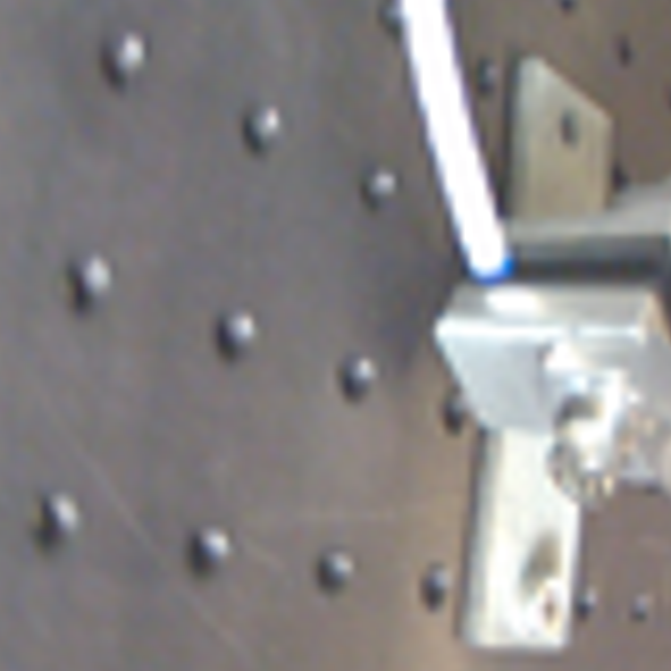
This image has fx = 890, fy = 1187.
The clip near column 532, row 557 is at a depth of 16.9 centimeters.
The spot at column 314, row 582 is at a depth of 13.9 centimeters.
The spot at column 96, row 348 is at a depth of 11.6 centimeters.
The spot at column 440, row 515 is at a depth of 15.7 centimeters.
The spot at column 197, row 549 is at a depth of 12.8 centimeters.
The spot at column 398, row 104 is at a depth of 15.1 centimeters.
